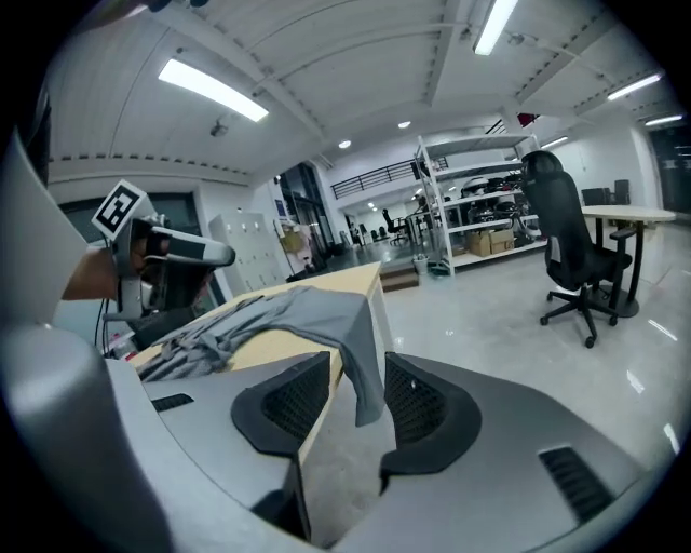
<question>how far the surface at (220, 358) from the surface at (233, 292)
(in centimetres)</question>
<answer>261.3 centimetres</answer>
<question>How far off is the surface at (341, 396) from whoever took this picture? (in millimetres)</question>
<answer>903 millimetres</answer>
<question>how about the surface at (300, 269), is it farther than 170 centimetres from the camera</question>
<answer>yes</answer>
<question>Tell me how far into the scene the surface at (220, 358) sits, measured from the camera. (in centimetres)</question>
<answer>22.5 centimetres</answer>
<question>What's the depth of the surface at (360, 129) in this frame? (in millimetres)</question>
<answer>2233 millimetres</answer>
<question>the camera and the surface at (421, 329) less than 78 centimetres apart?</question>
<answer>no</answer>
